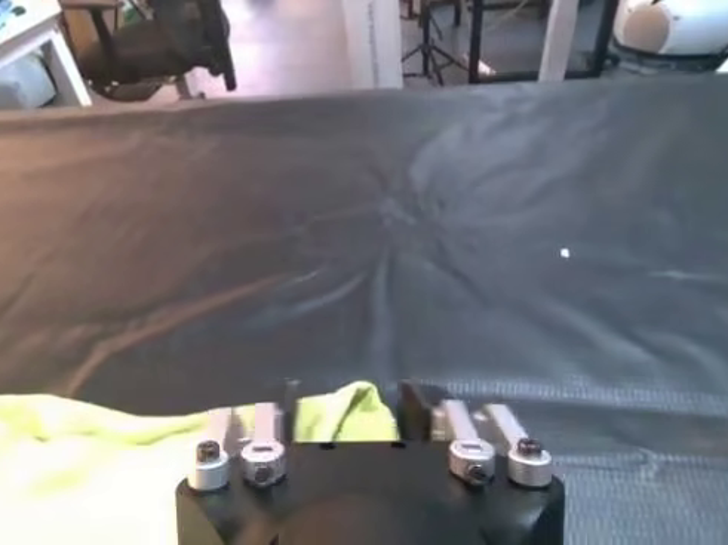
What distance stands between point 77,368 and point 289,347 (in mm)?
124

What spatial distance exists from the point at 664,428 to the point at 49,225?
42.6 centimetres

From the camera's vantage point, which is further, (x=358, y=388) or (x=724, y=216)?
(x=724, y=216)

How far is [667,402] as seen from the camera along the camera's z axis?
0.23 m

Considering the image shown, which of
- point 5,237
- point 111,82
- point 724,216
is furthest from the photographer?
point 111,82

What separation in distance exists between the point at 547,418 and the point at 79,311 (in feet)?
0.92

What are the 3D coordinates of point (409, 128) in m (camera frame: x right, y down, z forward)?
(0.039, -0.126, 0.435)

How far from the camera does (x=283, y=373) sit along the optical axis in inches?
10.08

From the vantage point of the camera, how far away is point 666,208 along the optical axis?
332 millimetres

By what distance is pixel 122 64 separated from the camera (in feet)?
5.56

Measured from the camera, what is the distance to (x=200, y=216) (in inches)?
14.35

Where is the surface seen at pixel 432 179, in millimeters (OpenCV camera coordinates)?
(51, -70, 374)

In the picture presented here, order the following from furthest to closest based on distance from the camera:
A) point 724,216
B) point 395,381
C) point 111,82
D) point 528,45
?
point 528,45 → point 111,82 → point 724,216 → point 395,381

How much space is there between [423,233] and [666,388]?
161 mm

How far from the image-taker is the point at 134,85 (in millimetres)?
1803

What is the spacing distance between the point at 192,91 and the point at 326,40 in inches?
44.48

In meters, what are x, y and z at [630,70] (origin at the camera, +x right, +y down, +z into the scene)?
(1.164, -0.885, 2.231)

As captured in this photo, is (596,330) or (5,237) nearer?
(596,330)

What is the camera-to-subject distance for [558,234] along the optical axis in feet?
1.05

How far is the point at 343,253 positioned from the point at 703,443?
0.683ft

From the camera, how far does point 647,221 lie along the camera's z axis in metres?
0.32

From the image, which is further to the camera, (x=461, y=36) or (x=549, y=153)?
(x=461, y=36)

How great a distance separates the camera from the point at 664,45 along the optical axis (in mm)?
2228
